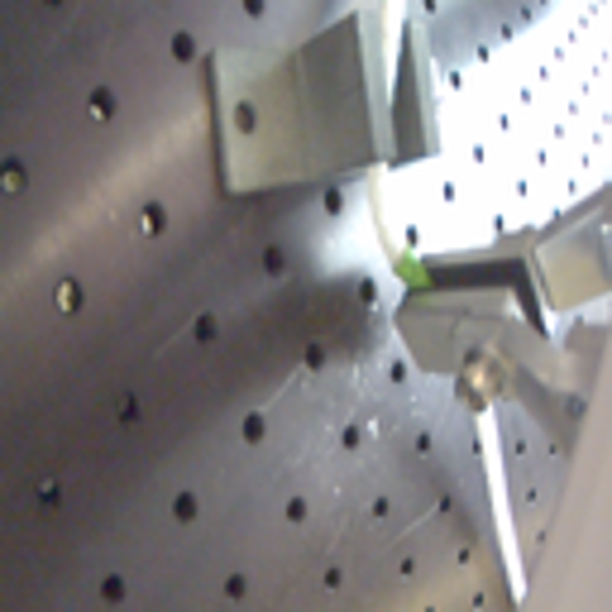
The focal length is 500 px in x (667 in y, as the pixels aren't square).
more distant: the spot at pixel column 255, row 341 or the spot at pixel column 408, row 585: the spot at pixel column 408, row 585
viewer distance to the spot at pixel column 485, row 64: 20.0 centimetres
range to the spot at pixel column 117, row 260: 11.5 centimetres
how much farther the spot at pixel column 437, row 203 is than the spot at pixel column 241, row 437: 4.5 centimetres
